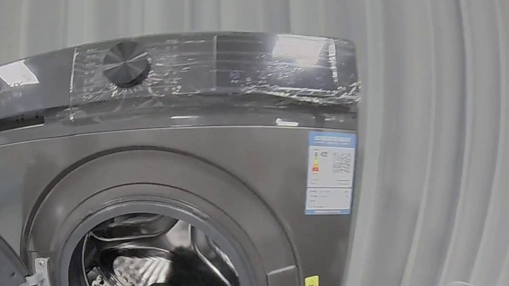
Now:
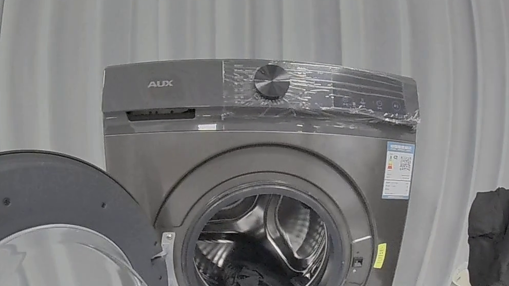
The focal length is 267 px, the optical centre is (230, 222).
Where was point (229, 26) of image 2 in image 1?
[162, 13]
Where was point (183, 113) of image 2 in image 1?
[35, 118]
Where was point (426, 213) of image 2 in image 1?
[406, 219]
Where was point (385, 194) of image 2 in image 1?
[310, 208]
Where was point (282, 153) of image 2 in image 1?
[153, 157]
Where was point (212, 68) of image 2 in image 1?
[65, 59]
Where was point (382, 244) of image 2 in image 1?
[311, 276]
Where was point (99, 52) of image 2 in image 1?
[24, 55]
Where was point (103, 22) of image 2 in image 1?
[30, 23]
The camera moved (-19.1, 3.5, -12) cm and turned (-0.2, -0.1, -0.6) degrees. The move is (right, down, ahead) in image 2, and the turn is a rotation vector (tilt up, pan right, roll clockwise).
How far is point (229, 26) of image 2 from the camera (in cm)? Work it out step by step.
In image 1: (162, 13)
Lens distortion: too large to triangulate
Estimated depth ≈ 77.1 cm
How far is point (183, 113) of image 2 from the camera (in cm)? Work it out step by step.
In image 1: (35, 118)
Lens distortion: too large to triangulate
Estimated depth ≈ 43.0 cm
